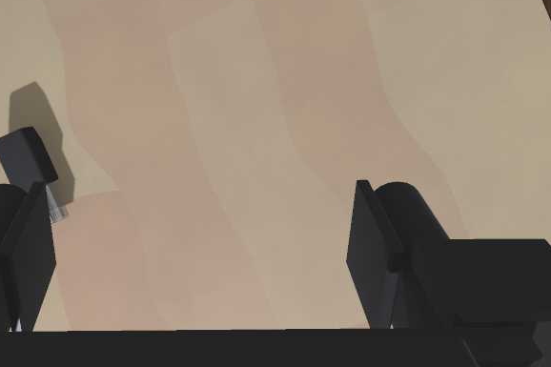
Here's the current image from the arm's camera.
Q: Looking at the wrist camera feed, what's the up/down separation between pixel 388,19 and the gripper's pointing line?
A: Should be 0.016 metres up.
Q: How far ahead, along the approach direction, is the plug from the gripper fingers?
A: Something like 0.097 metres.
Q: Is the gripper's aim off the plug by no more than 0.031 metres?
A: no
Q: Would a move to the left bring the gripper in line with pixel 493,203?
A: no
